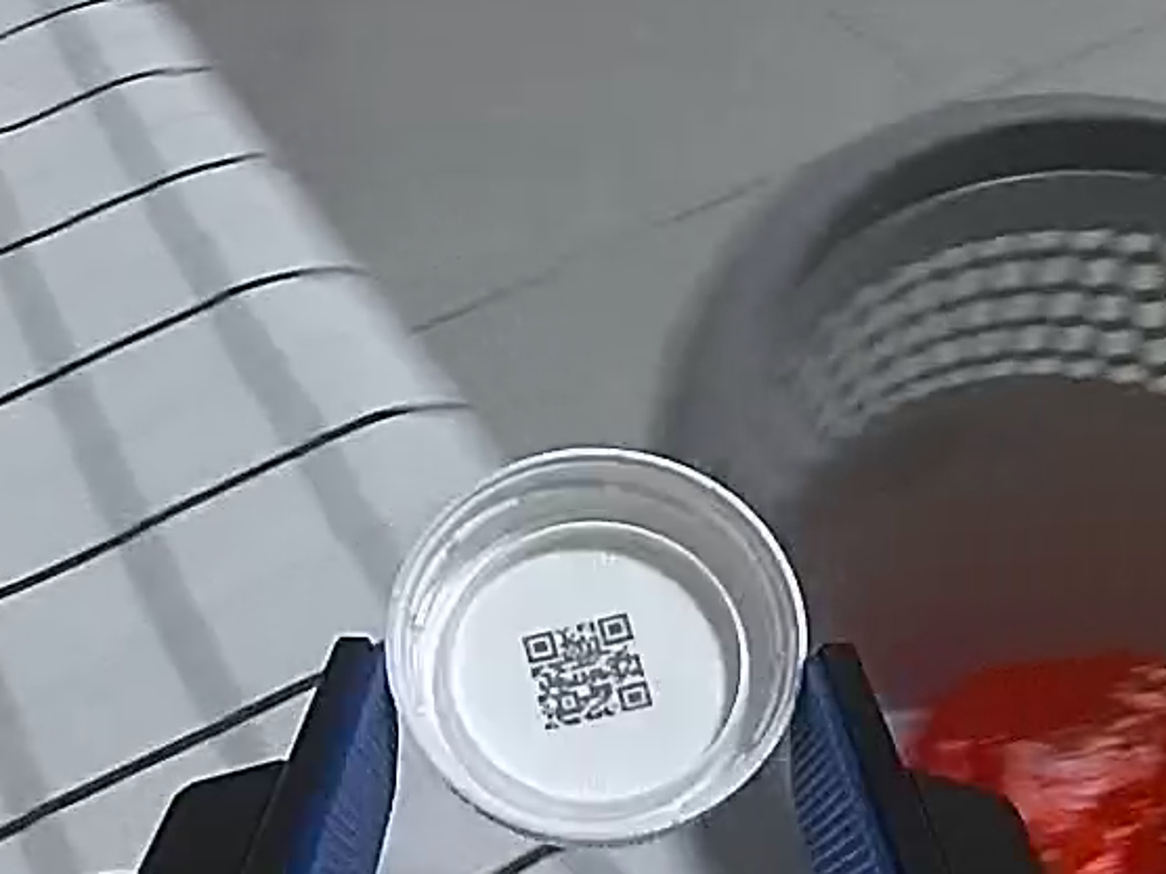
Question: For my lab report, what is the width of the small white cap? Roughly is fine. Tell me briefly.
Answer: The physical width of the small white cap comes out to 4 centimetres.

